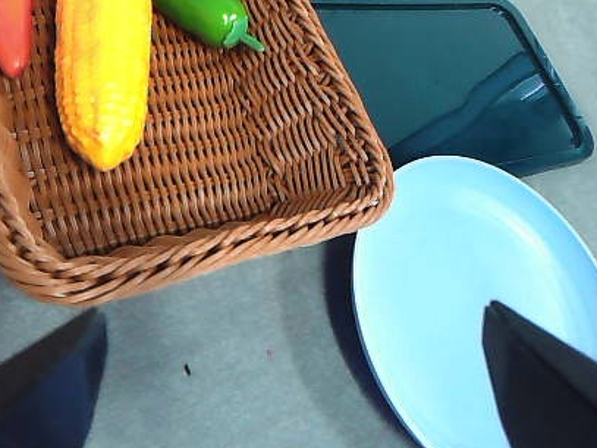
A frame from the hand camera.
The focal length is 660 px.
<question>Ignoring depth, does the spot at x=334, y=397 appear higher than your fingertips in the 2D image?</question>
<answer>No</answer>
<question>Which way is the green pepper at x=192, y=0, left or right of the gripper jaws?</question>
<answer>Left</answer>
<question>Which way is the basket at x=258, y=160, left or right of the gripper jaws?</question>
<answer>Left</answer>
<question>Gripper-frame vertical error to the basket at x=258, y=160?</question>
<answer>Down: 6.0 centimetres</answer>
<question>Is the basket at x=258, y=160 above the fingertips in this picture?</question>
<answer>Yes</answer>
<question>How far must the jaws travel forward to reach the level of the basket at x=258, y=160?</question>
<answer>24.8 centimetres</answer>
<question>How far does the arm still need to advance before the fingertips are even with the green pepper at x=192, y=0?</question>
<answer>27.5 centimetres</answer>
